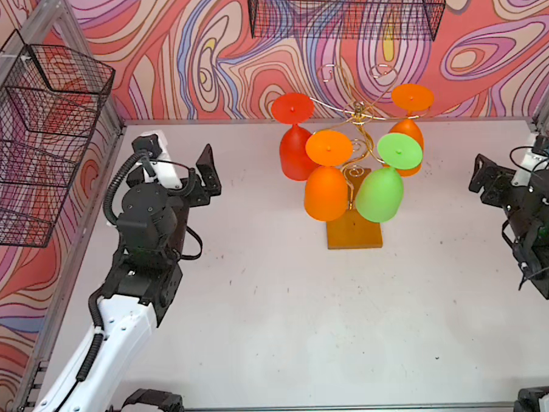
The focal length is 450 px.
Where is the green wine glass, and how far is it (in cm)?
(379, 192), 80.4 cm
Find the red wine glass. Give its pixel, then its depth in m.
(295, 108), 0.787 m
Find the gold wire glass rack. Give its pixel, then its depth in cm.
(351, 232), 100.1 cm
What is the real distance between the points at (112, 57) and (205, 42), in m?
0.239
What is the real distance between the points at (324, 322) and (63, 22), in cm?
87.5
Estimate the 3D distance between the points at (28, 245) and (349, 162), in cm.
58.4
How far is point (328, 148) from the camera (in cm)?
73.1
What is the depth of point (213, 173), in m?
0.698
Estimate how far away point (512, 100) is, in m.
1.255
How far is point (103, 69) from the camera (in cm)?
86.7
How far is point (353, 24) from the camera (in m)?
1.074
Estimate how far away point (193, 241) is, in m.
0.709
